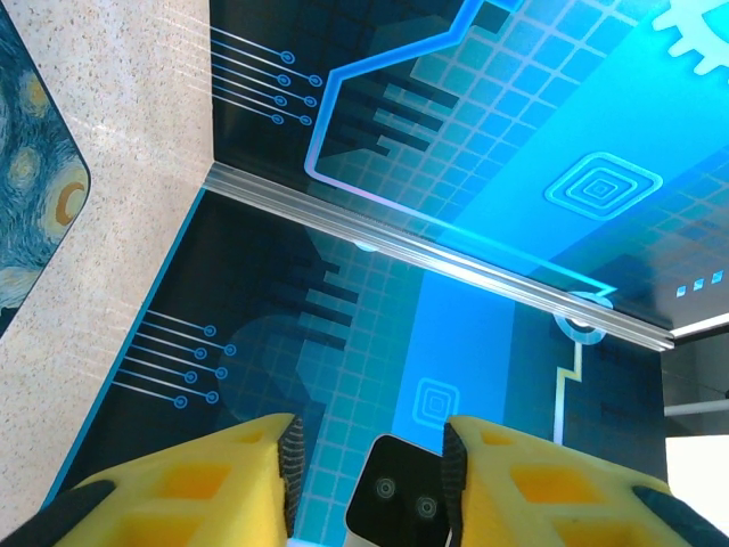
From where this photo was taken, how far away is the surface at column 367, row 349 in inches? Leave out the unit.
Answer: 29.3
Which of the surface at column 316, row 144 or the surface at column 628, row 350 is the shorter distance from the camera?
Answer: surface at column 316, row 144
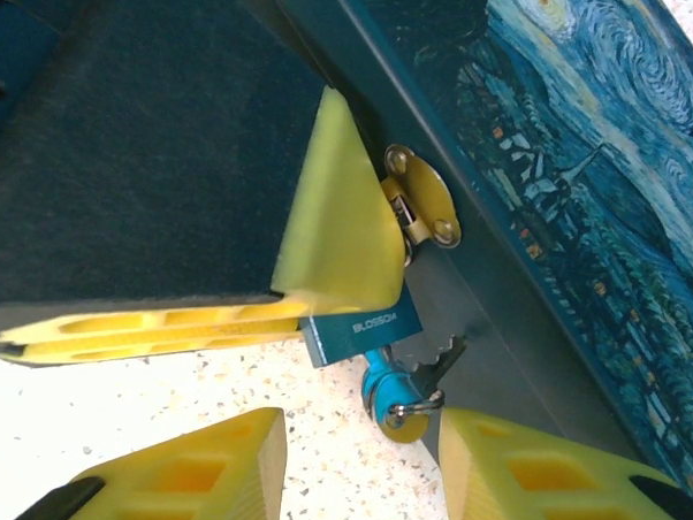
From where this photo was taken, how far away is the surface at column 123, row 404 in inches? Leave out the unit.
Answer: 6.5
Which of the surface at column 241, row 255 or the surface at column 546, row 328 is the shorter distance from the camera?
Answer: surface at column 241, row 255
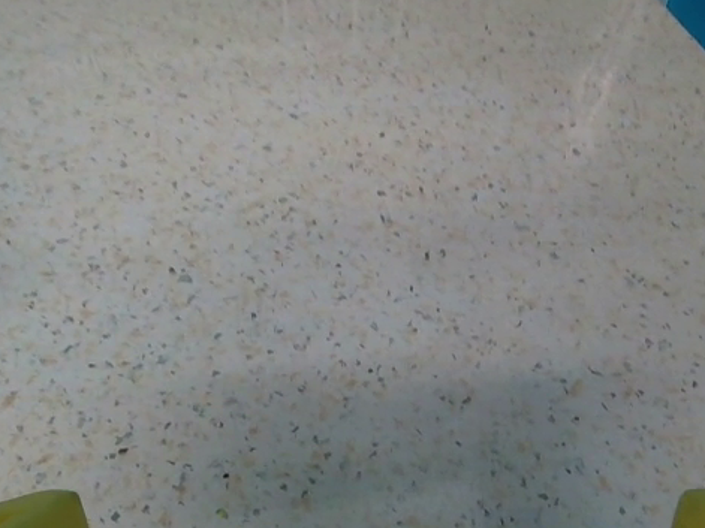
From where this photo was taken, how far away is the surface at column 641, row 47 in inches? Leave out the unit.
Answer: 13.5
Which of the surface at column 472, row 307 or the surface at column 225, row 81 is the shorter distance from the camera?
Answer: surface at column 472, row 307
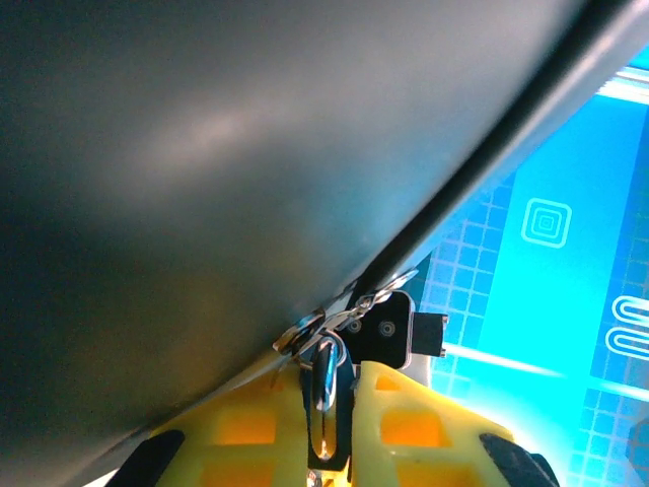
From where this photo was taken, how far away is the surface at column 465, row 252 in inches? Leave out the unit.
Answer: 26.5
